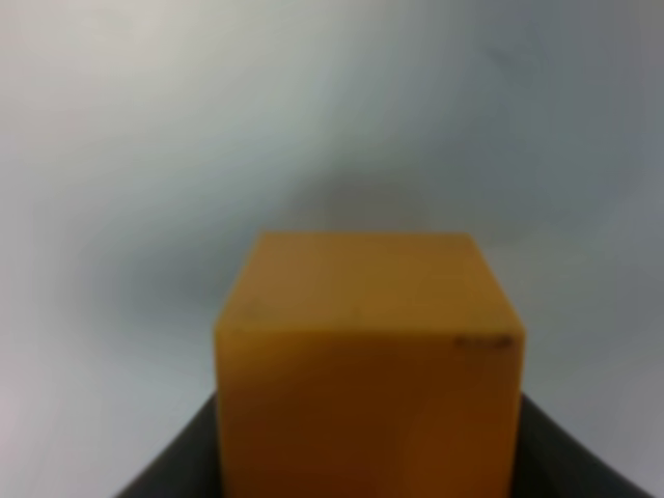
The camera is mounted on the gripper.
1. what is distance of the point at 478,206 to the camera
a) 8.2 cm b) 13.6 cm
b
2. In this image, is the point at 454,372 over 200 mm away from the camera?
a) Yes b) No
b
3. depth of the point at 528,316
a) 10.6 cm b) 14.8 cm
b
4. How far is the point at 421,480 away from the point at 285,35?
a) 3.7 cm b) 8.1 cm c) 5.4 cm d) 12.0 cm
b
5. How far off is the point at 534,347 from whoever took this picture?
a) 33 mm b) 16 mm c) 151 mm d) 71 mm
c
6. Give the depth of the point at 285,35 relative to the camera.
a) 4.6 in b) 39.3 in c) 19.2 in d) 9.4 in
a
